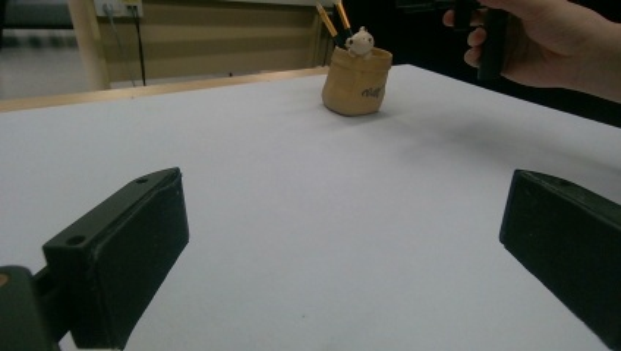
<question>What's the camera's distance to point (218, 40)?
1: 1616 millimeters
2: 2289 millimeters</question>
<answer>1</answer>
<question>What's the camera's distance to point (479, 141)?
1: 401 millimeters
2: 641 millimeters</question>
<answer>1</answer>
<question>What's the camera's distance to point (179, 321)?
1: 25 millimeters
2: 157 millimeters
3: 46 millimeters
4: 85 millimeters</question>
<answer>2</answer>
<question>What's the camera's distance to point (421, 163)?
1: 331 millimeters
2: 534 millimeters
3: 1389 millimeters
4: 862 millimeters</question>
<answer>1</answer>
